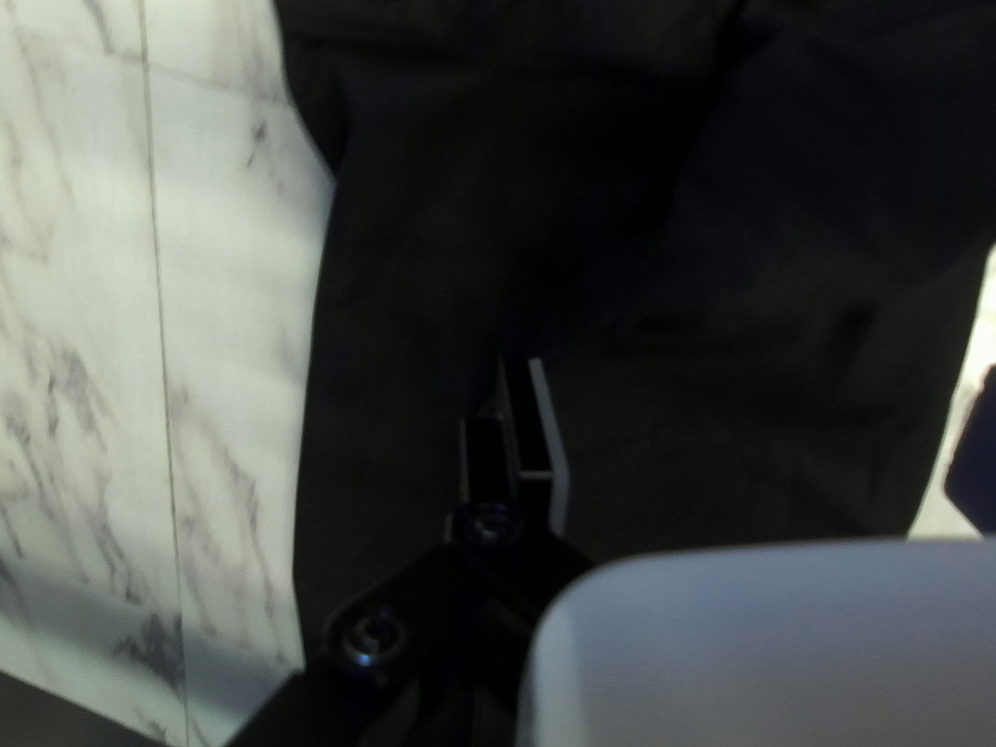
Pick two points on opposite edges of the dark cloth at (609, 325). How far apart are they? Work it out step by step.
Physical size: about 19.5 cm
Endpoints: (314, 325), (970, 325)
Size in pixels = 970 - 314 = 656 px
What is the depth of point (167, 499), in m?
0.372
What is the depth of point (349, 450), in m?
0.300
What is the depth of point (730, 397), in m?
0.236
